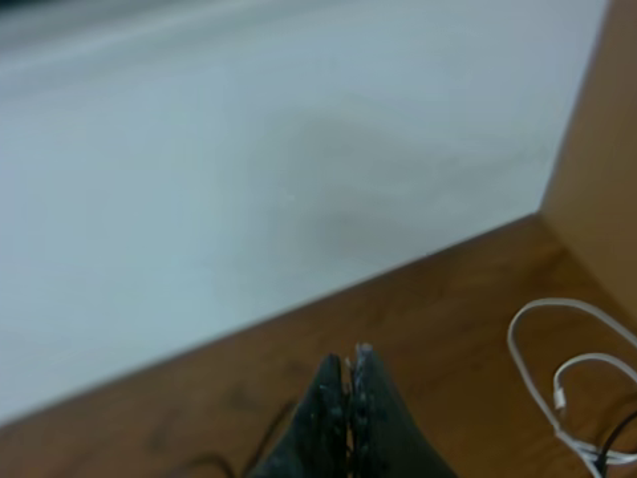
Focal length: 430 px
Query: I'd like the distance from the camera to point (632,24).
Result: 35.5 cm
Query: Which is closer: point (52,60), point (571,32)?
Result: Point (52,60)
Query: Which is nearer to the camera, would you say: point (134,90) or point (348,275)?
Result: Point (134,90)
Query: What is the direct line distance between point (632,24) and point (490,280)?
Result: 30.3 cm
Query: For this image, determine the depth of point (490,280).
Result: 53.5 cm
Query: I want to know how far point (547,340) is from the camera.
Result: 47.9 cm
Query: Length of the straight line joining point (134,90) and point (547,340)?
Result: 47.9 cm
